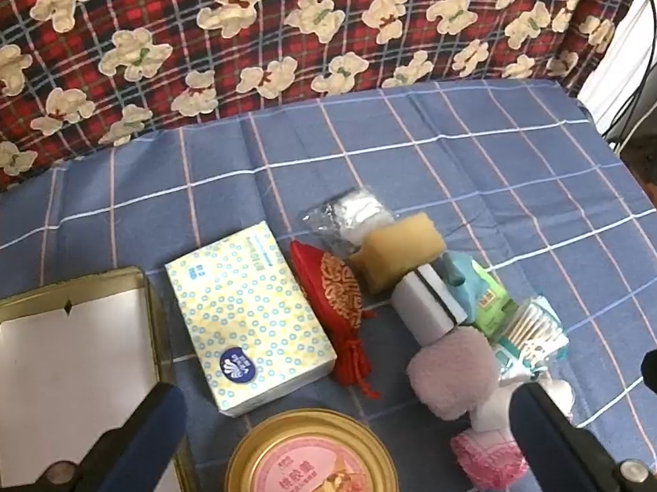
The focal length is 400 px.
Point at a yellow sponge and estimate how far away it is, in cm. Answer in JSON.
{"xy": [399, 246], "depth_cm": 32.8}
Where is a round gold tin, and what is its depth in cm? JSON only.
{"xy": [311, 485], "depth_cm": 23.7}
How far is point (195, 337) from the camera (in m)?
0.277
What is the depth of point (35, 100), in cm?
29.5
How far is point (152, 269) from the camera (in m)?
0.354
